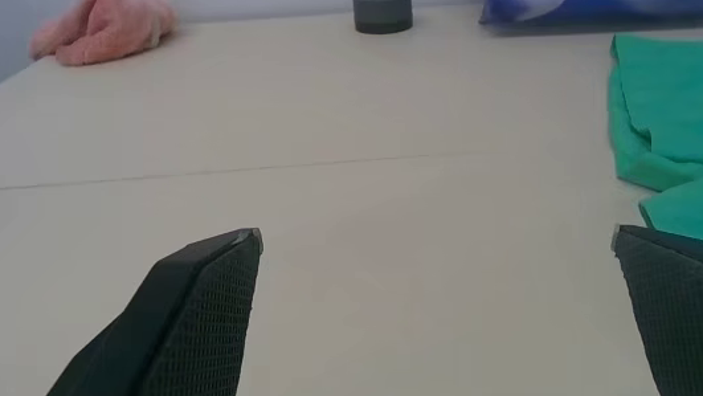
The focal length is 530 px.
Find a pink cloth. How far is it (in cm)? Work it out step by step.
Location: (102, 21)
Edges: (31, 41), (169, 6)
Apparent size = √((169 − 31)² + (41 − 6)²) = 142 px
Actual size ≈ 15.5 cm
Distance from the camera = focal length × actual size ÷ apparent size = 530 × 15.5 ÷ 142 = 57.9 cm
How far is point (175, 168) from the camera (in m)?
0.320
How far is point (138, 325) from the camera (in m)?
0.065
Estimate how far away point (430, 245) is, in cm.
23.6
